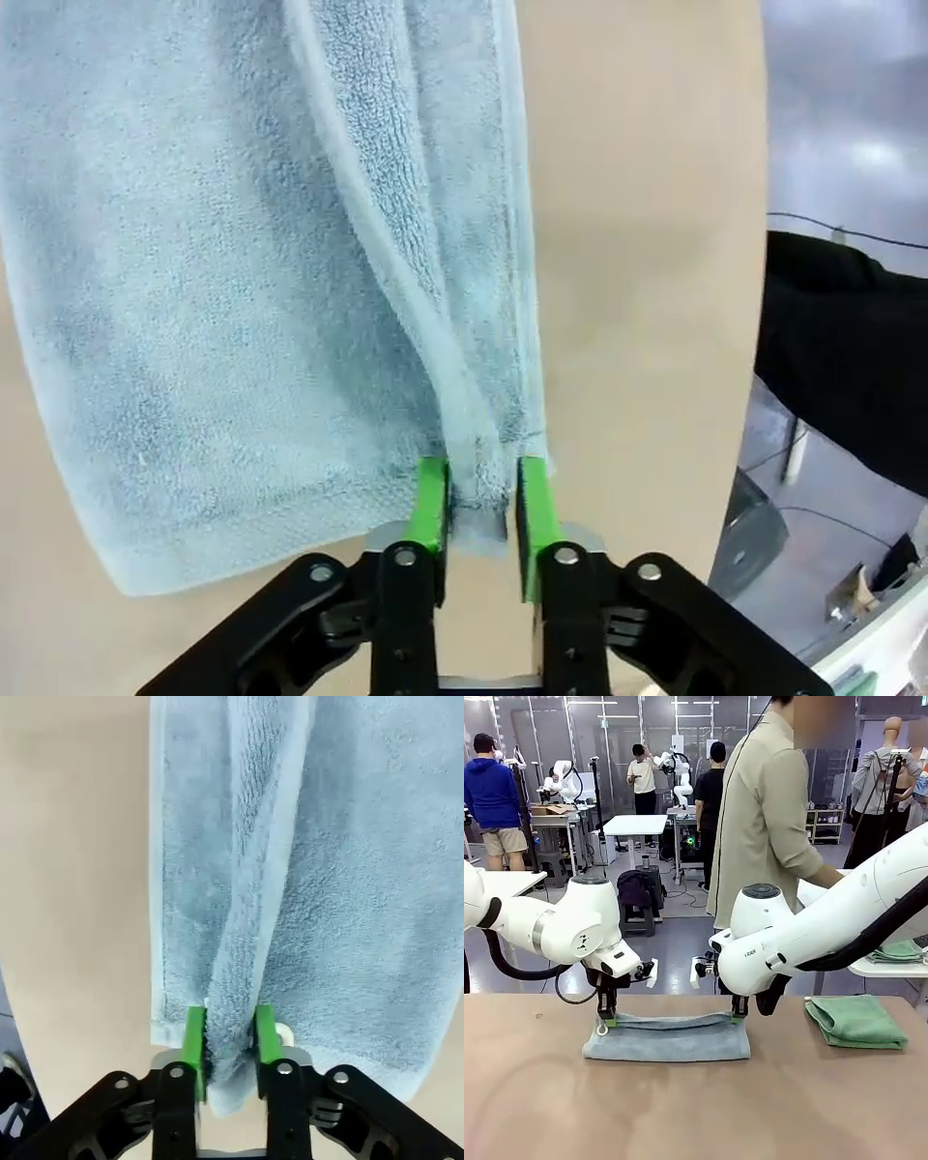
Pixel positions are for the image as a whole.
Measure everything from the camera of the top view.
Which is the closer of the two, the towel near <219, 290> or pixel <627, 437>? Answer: The towel near <219, 290>.
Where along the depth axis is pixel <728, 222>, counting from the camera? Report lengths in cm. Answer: Approximately 17.7 centimeters.
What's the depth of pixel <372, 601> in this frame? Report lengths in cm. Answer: Approximately 9.5 centimeters.
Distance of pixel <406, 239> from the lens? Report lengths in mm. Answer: Approximately 135 millimeters.
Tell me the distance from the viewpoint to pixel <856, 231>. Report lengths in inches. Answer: Approximately 53.7 inches.
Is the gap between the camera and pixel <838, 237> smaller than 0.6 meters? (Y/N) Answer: N.
